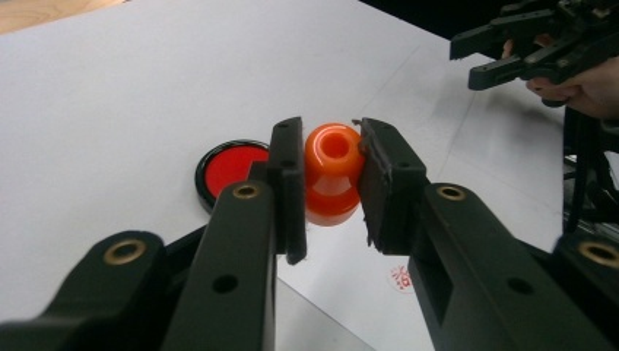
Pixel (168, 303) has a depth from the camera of 0.061 m.
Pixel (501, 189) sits 0.280 m from the camera.
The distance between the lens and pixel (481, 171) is 0.290 m.
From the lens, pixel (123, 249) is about 0.060 m away.
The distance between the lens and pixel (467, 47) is 0.314 m.
